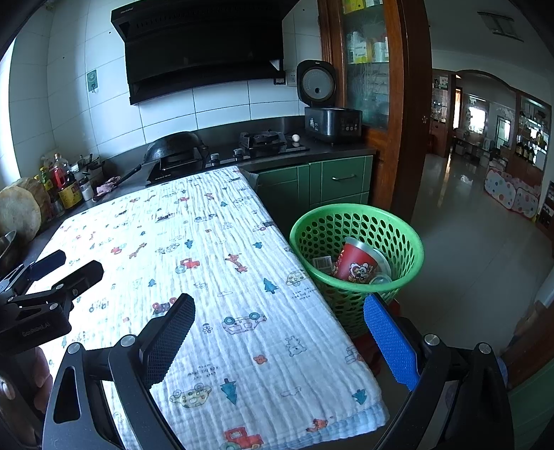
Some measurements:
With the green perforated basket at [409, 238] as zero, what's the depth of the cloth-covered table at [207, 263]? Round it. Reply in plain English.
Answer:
I'd say -5 cm.
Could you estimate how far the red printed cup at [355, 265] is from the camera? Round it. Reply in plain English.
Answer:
Around 37 cm.
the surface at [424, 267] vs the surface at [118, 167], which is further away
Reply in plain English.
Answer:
It would be the surface at [424, 267].
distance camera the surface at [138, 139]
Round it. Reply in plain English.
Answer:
The depth is 103 cm.
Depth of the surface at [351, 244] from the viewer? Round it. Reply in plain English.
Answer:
I'd say 39 cm.
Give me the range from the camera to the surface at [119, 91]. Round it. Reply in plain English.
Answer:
Somewhere near 83 cm.
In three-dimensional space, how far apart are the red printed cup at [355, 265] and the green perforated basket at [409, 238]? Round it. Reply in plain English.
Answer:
About 15 cm apart.
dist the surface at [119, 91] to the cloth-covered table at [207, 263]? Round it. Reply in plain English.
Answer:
About 124 cm.
